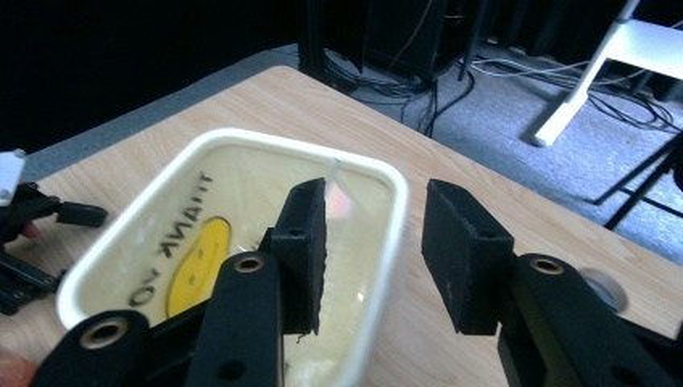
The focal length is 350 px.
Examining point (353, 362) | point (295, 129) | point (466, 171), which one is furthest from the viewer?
point (295, 129)

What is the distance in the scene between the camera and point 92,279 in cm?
18.3

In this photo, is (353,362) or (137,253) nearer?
(353,362)

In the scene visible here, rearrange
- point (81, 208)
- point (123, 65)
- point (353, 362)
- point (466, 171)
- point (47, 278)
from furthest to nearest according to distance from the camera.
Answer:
point (123, 65), point (466, 171), point (81, 208), point (47, 278), point (353, 362)

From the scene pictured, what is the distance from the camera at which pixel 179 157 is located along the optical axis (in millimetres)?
238

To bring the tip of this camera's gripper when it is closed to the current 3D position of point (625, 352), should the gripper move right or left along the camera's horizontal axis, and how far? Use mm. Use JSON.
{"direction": "right", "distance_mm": 30}

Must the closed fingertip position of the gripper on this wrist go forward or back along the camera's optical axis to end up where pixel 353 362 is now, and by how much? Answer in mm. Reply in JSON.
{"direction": "forward", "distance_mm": 40}

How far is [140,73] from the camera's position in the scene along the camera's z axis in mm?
1171

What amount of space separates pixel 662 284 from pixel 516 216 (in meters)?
0.145

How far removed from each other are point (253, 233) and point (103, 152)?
274 millimetres

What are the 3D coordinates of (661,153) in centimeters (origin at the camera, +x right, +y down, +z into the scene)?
(77.6, -9.5, 84.2)

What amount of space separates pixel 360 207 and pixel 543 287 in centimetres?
20.8

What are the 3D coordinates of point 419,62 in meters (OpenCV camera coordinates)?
(0.353, -0.588, 1.568)

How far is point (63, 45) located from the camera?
0.967 meters

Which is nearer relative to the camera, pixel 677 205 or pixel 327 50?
pixel 677 205

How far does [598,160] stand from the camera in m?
1.380

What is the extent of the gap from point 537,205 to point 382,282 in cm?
31.5

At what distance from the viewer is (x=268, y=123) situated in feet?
1.659

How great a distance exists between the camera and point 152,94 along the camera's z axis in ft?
4.088

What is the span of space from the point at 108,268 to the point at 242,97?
1.332 ft

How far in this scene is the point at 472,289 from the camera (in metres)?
0.075

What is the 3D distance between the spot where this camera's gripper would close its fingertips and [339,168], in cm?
13.9

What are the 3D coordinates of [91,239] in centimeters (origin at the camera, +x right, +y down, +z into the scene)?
(-26.4, 4.9, 36.7)

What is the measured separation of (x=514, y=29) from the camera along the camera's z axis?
191.1cm

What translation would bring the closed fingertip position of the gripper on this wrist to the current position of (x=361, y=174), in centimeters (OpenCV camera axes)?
(0.6, -1.9, 13.3)

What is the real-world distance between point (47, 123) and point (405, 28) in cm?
132.1

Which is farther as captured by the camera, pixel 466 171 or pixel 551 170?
pixel 551 170
